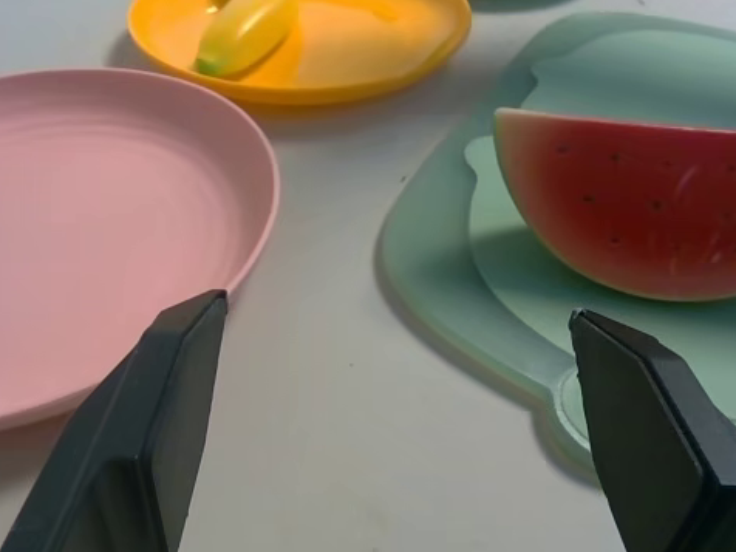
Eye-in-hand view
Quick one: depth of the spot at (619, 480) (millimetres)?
103 mm
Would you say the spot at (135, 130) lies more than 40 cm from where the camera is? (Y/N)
N
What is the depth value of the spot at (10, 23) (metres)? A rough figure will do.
0.37 m
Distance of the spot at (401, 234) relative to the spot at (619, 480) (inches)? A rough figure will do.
6 in
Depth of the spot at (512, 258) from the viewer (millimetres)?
227 mm
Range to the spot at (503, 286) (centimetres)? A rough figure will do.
22 cm
